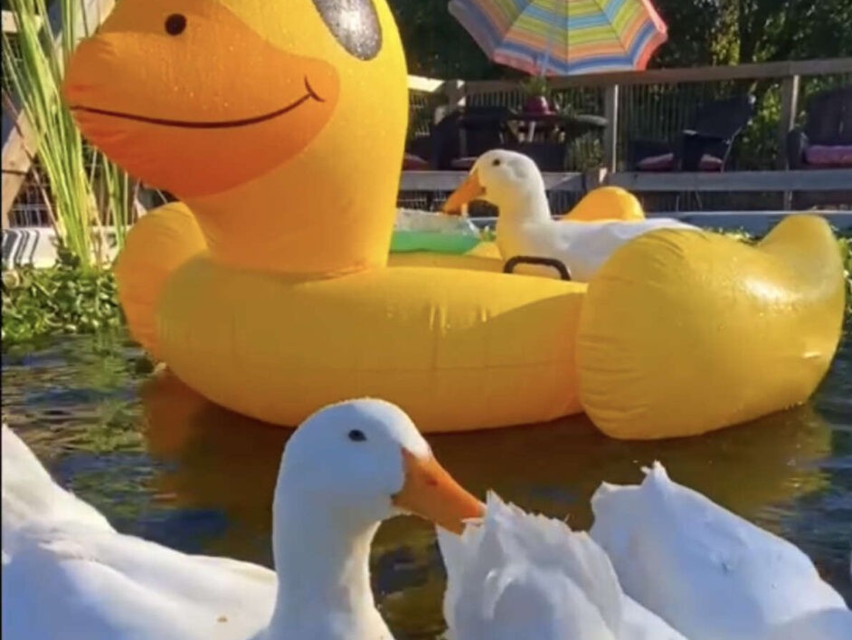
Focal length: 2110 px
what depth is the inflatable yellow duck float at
~12.9 ft
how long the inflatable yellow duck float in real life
~5.2 ft
